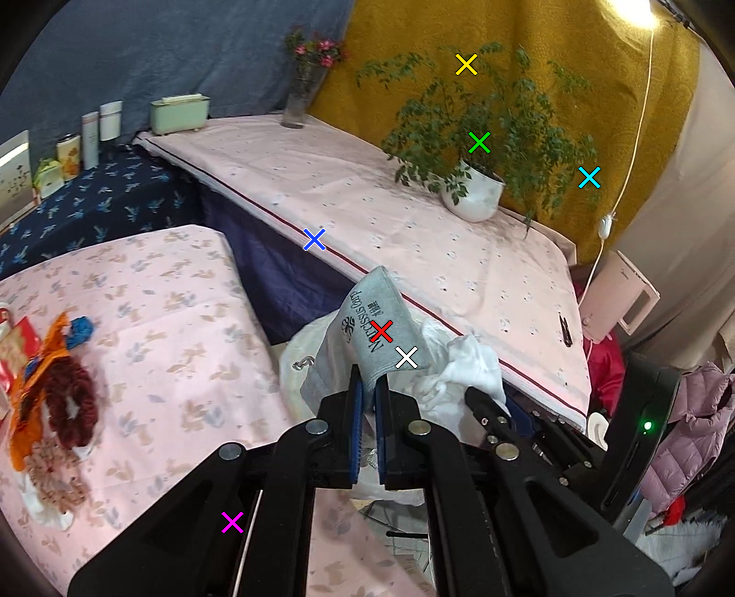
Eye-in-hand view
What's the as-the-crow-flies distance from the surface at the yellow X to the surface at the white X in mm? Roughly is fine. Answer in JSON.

{"answer_mm": 959}

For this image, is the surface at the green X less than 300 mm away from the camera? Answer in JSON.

{"answer": false}

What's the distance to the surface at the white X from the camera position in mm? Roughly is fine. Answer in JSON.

{"answer_mm": 128}

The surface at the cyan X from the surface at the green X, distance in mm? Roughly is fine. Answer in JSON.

{"answer_mm": 313}

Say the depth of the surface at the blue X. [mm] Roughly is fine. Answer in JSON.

{"answer_mm": 441}

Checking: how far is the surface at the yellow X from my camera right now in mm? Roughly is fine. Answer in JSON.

{"answer_mm": 624}

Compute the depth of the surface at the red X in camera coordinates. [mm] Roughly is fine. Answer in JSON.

{"answer_mm": 138}

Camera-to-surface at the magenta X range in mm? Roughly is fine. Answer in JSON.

{"answer_mm": 45}

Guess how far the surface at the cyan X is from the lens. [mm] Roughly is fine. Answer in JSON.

{"answer_mm": 491}

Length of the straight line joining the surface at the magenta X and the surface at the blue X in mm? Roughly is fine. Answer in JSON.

{"answer_mm": 426}

